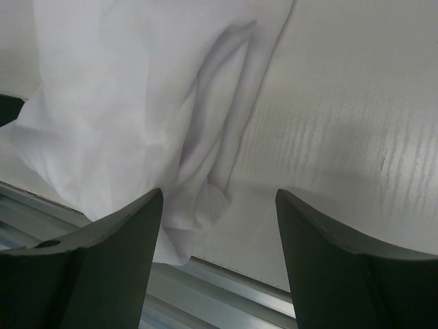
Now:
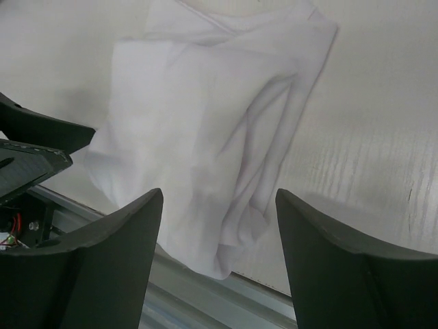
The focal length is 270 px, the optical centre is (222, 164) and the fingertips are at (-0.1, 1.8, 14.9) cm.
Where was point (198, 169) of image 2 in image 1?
[148, 143]
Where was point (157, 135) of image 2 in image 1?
[96, 103]
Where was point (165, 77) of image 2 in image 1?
[101, 31]
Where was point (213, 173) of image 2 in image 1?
[164, 147]
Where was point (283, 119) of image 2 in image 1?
[243, 81]
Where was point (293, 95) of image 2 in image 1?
[254, 51]
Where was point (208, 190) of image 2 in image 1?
[160, 167]
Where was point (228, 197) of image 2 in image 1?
[183, 175]
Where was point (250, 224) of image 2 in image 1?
[208, 204]
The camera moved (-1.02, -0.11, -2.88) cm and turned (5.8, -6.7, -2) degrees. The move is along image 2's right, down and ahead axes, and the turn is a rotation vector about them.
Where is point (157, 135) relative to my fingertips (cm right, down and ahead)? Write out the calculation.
Same point in image 1: (96, 103)
Lens distortion: small
With the camera's turn undone = (96, 103) rotated by (-5.8, 6.7, 2) degrees = (136, 130)
Parallax in x = 136 - 157 = -21 px
Pixels from centre = 136 - 222 = -86 px
Depth = (focal length * move right - pixels from centre * move ahead) / parallax = (270 * (-1.02) - (-86) * (-2.88)) / (-21) = (-275.4 - 247.68) / (-21) = -523.08 / (-21) = 24.9 cm
Right of the camera = (x - centre x) * depth / focal length = (157 - 222) * 24.9 / 270 = -6.0 cm
Down from the camera = (y - centre y) * depth / focal length = (135 - 164) * 24.9 / 270 = -2.7 cm
Offset = (right, down, depth) - fingertips = (-6.0, -2.7, 24.9) - (-0.1, 1.8, 14.9) = (-5.9, -4.5, 10.0) cm
If I closed now, would that point be between the fingertips? no
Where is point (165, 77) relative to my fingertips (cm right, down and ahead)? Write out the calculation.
Same point in image 1: (101, 31)
Lens distortion: small
With the camera's turn undone = (101, 31) rotated by (-5.8, 6.7, 2) degrees = (145, 65)
Parallax in x = 145 - 165 = -20 px
Pixels from centre = 145 - 222 = -77 px
Depth = (focal length * move right - pixels from centre * move ahead) / parallax = (270 * (-1.02) - (-77) * (-2.88)) / (-20) = (-275.4 - 221.76) / (-20) = -497.16 / (-20) = 24.9 cm
Right of the camera = (x - centre x) * depth / focal length = (165 - 222) * 24.9 / 270 = -5.3 cm
Down from the camera = (y - centre y) * depth / focal length = (77 - 164) * 24.9 / 270 = -8.0 cm
Offset = (right, down, depth) - fingertips = (-5.3, -8.0, 24.9) - (-0.1, 1.8, 14.9) = (-5.2, -9.8, 10.0) cm
If I closed now, would that point be between the fingertips? no
